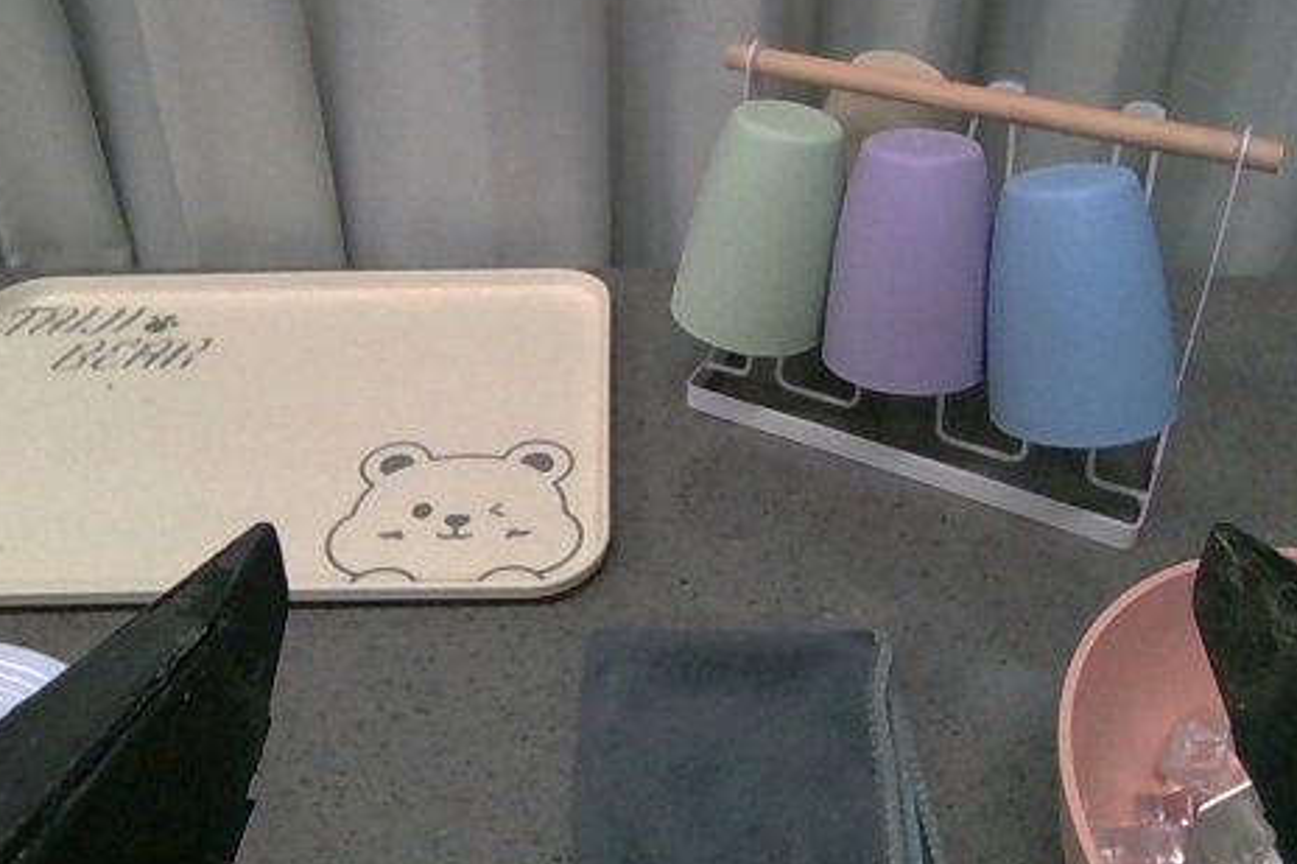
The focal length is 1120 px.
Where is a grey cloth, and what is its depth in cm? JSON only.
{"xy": [753, 815], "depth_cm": 37.9}
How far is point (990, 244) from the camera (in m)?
0.49
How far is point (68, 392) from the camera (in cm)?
61.6
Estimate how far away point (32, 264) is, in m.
0.73
